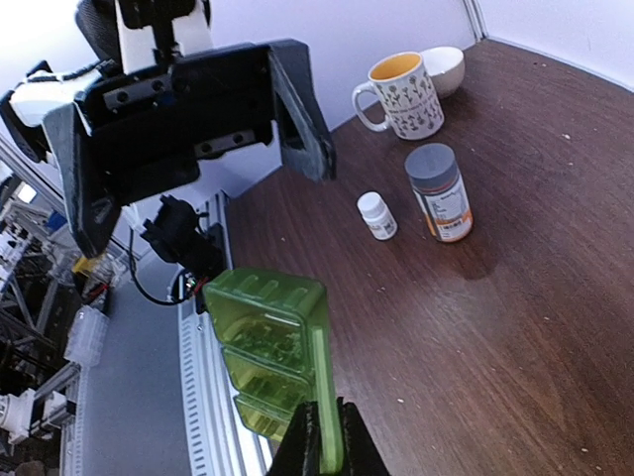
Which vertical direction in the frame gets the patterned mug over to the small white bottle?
down
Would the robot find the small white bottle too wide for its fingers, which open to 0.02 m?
Yes.
